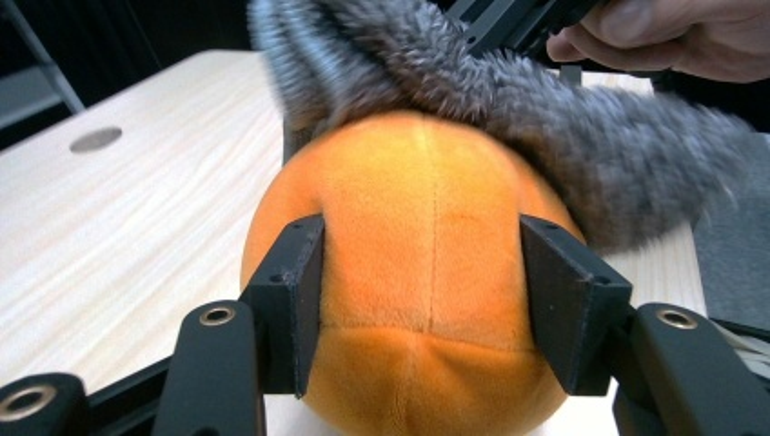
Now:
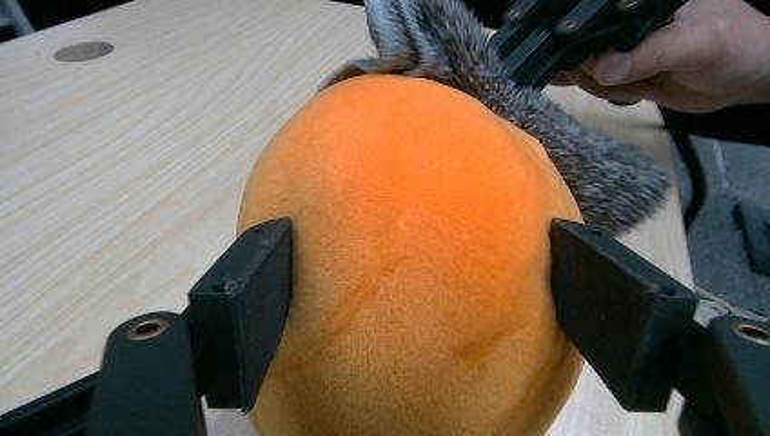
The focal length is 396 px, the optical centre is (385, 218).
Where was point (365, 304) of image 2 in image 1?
moved
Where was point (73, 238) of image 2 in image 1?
[64, 345]
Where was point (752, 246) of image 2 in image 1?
out of view
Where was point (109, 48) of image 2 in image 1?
[119, 133]
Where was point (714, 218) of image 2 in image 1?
out of view
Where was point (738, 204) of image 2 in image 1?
out of view
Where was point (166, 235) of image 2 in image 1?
[150, 335]
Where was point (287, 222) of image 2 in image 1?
on the gripper
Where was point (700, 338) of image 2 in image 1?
on the gripper
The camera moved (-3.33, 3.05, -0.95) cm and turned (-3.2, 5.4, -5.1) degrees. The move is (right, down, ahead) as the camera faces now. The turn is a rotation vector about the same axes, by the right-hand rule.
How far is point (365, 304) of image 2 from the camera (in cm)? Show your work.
Match in image 1: it moved, so can't triangulate
Depth by eye ≈ 8.4 cm
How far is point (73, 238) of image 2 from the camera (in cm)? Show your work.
Match in image 1: (64, 345)
Lens distortion: small
Without the rotation = (64, 345) rotated by (3.2, -5.4, 5.1) degrees = (-8, 298)
Parallax in x = -8 - 73 = -81 px
Pixels from centre = -8 - 385 = -393 px
Depth = (focal length × move right - pixels from centre × move ahead) / parallax = (396 × (-3.33) - (-393) × (-0.95)) / (-81) = (-1318.68 - 373.35) / (-81) = -1692.03 / (-81) = 20.9 cm
